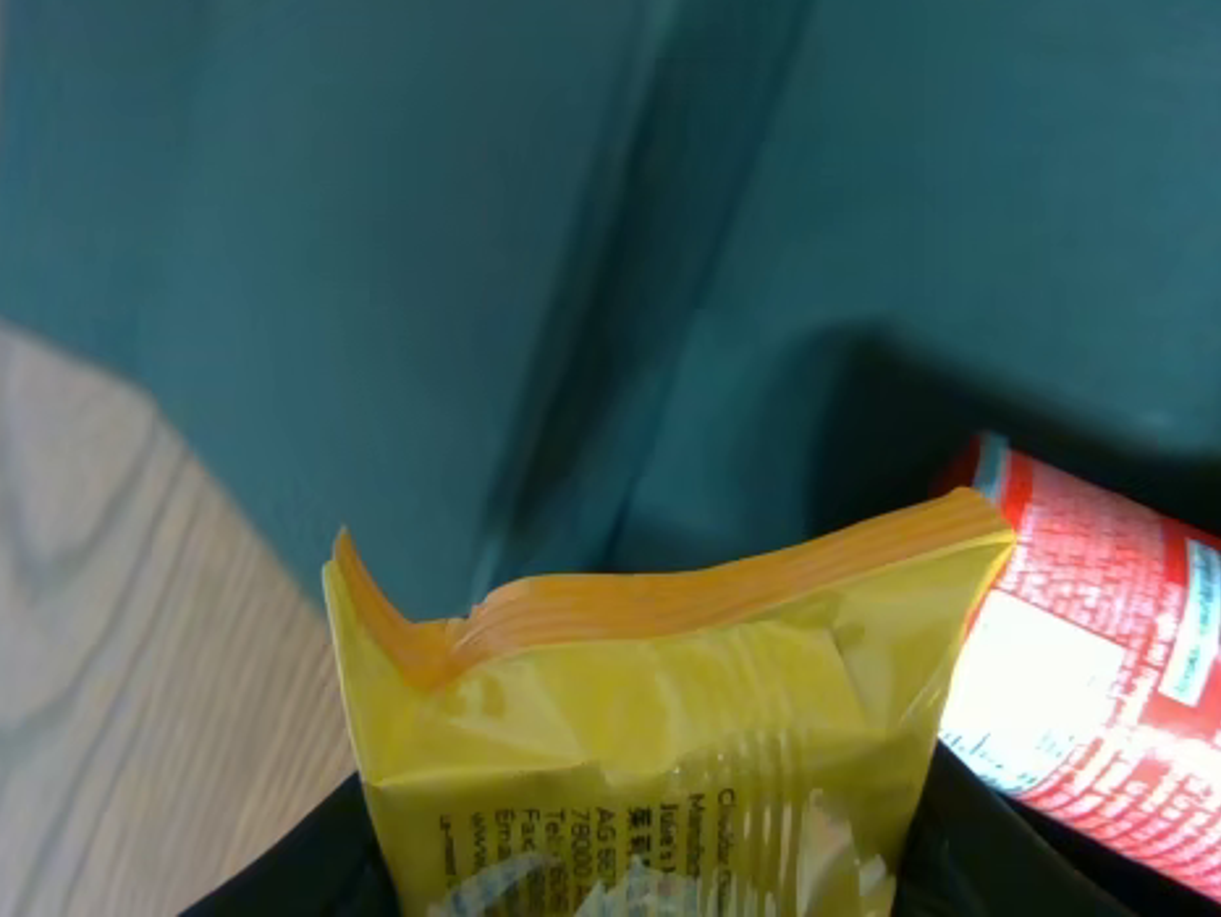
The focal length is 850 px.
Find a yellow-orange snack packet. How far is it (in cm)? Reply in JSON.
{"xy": [645, 737], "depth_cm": 6.7}
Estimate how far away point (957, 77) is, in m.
0.192
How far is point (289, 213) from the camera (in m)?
0.251
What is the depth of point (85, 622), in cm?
31.4
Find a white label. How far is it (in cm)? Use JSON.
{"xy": [1188, 669], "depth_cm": 14.4}
